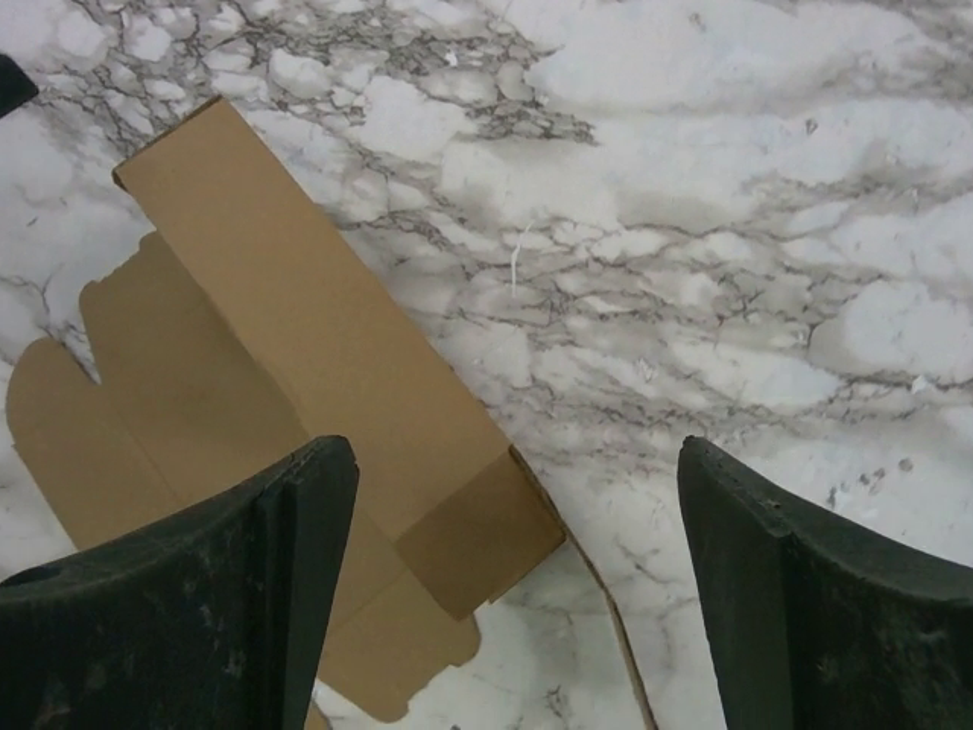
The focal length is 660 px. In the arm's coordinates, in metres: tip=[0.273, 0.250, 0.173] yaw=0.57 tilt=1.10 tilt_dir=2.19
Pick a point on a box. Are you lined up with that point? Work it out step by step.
Box: pixel (262, 353)
Where the gripper would land if lowered vertically: (563, 485)
Offset right in the image ≈ -0.093 m
Offset up in the image ≈ 0.040 m
Image right, in the arm's axes = (cos(yaw), sin(yaw)) = (cos(0.57), sin(0.57)) = (0.842, 0.540)
Image up, in the arm's axes = (-sin(yaw), cos(yaw)) = (-0.540, 0.842)
Move = offset right * image right + offset up * image up = -0.093 * (0.842, 0.540) + 0.040 * (-0.540, 0.842) = (-0.100, -0.017) m
Target = tip + move = (0.273, 0.250) + (-0.100, -0.017) = (0.173, 0.233) m
Length of the move = sqrt((-0.100)^2 + (-0.017)^2) = 0.101 m
Lined up (within 0.02 m)? 0.101 >= 0.02, so no
